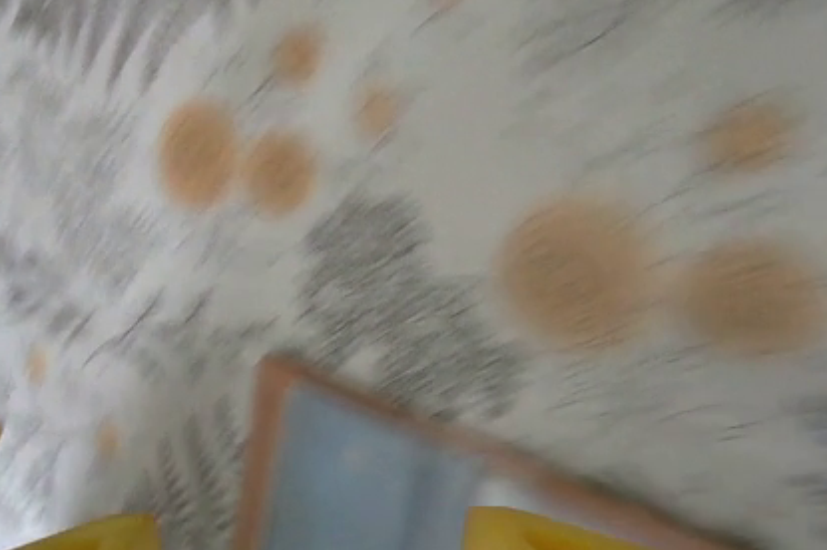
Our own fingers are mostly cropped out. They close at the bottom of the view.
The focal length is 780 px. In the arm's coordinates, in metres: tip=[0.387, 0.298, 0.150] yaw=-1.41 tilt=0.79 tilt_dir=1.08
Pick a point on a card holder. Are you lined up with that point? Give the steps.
Card holder: at (387, 541)
Going straight down, the gripper lands at: (636, 389)
Gap right in the picture ≈ -0.077 m
Gap up in the picture ≈ -0.055 m
Picture right, in the arm's axes = (cos(yaw), sin(yaw)) = (cos(-1.41), sin(-1.41)) = (0.160, -0.987)
Picture up, in the arm's axes = (-sin(yaw), cos(yaw)) = (0.987, 0.160)
Move = gap right × picture right + gap up × picture up = -0.077 × (0.160, -0.987) + (-0.055) × (0.987, 0.160) = (-0.067, 0.067) m
Target = tip + move = (0.387, 0.298) + (-0.067, 0.067) = (0.320, 0.365) m
Distance to move = √((-0.067)² + 0.067²) = 0.095 m
Lined up (within 0.02 m)? 0.095 ≥ 0.02, so no
